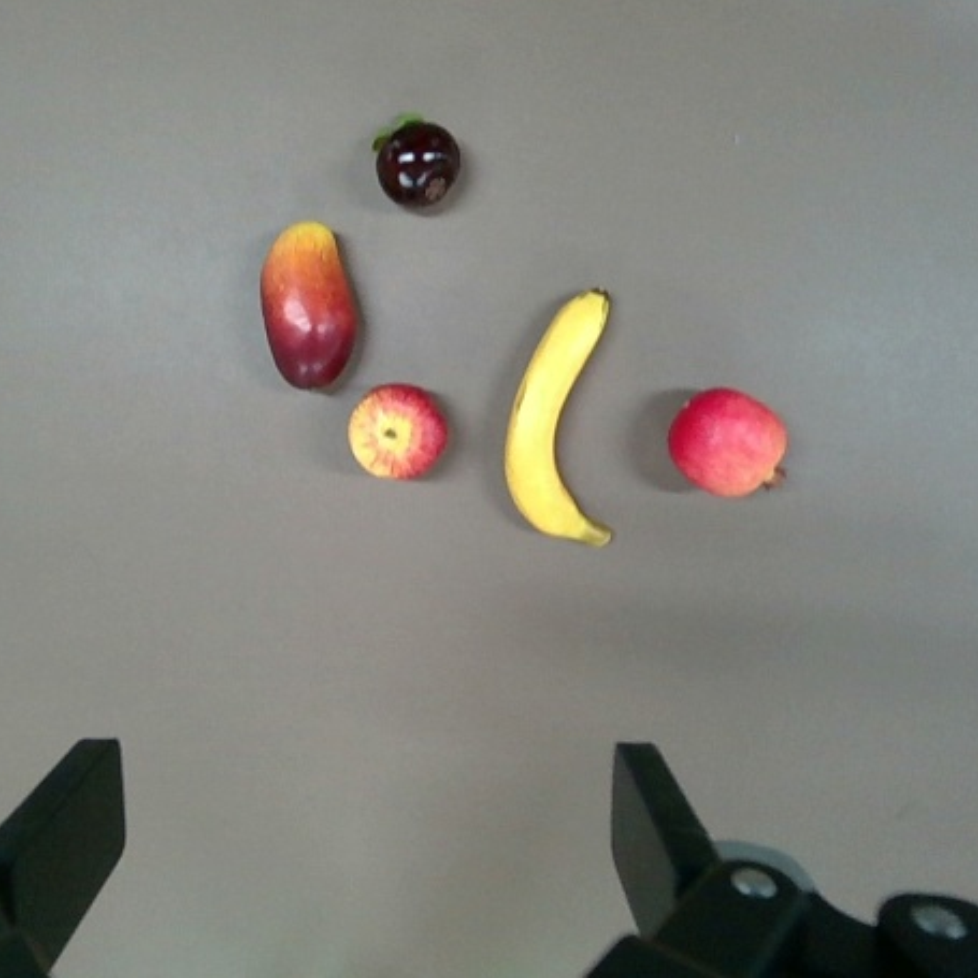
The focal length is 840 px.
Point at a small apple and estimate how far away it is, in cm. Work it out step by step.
Position in the image: (398, 430)
Edges: (349, 432), (448, 432)
Span in pixels = 448 - 349 = 99 px
Actual span ≈ 7.1 cm
Distance from the camera = focal length · actual span / span in pixels = 840 · 7.1 / 99 = 60.2 cm
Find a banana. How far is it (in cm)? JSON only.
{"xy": [553, 418], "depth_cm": 61.0}
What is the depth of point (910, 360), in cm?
61.6
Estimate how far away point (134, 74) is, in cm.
63.5
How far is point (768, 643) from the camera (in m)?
0.648
